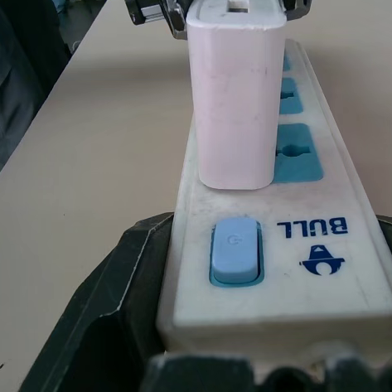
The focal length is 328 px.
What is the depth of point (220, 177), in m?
0.091
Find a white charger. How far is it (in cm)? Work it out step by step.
Position in the image: (234, 94)
Opposite edges: (192, 92), (280, 92)
Apparent size = 280 - 192 = 88 px
Actual size ≈ 2.2 cm
Depth = focal length · actual size / apparent size = 328 · 2.2 / 88 = 8.2 cm
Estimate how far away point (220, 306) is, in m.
0.070
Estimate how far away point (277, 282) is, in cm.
7.3
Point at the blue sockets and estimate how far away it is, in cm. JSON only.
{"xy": [299, 152], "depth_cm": 10.8}
